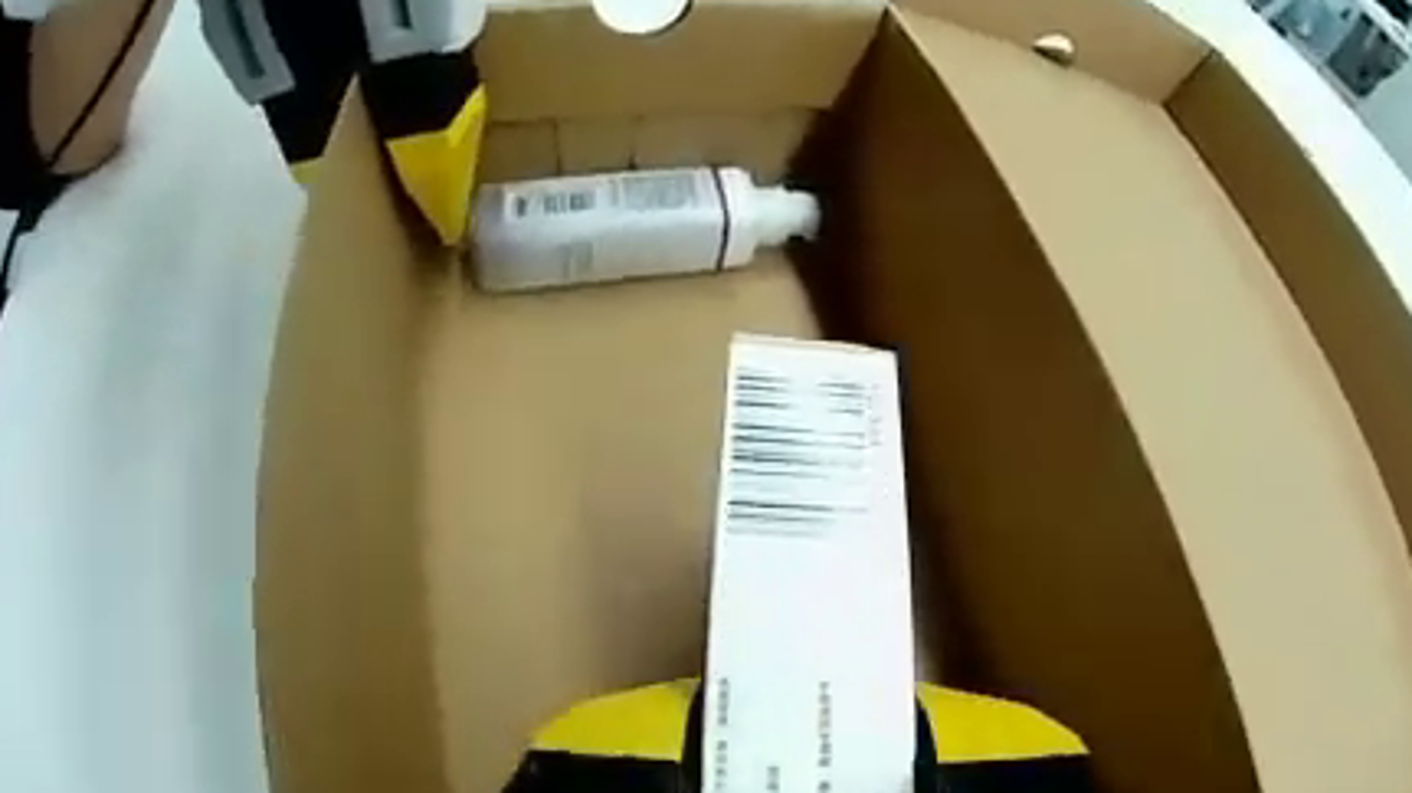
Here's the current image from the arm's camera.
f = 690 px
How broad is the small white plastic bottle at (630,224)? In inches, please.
About 1.3 inches across.
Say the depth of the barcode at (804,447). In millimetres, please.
Roughly 101 millimetres from the viewpoint.
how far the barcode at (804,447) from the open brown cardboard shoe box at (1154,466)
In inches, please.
They're about 2.8 inches apart.
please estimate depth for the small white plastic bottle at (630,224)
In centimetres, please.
20.4 centimetres.
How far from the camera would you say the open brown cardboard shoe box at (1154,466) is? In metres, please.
Somewhere near 0.119 metres.
